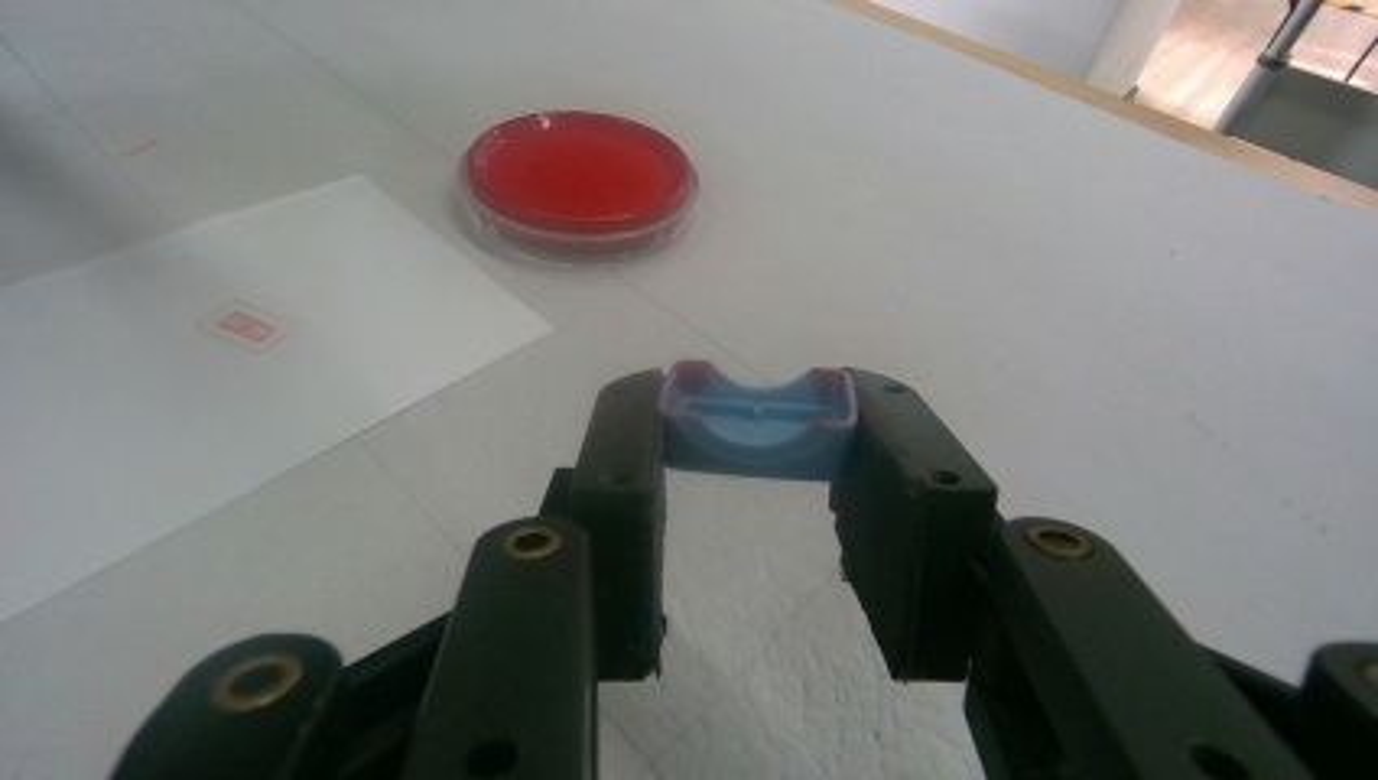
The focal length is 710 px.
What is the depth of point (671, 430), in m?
0.079
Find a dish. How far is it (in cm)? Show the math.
Pixel: (580, 177)
Edge pixels: (463, 182), (697, 182)
Size in the image = 697 - 463 = 234 px
Actual size ≈ 7.5 cm
Depth = focal length × actual size / size in the image = 710 × 7.5 / 234 = 22.8 cm
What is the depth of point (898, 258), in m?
0.246
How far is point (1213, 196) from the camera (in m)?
0.308
